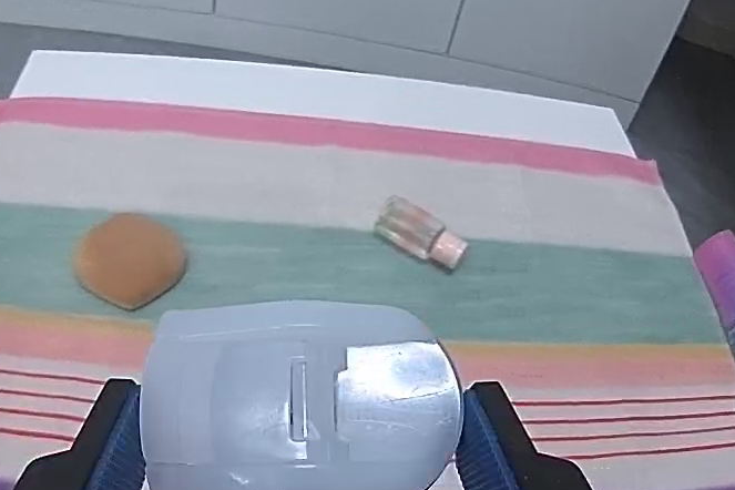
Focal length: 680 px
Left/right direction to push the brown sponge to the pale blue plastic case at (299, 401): right.
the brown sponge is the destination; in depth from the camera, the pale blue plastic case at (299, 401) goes farther
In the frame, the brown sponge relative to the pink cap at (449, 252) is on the left.
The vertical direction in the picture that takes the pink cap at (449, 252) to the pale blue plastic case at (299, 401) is down.
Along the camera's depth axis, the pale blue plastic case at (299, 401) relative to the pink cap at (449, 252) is closer.
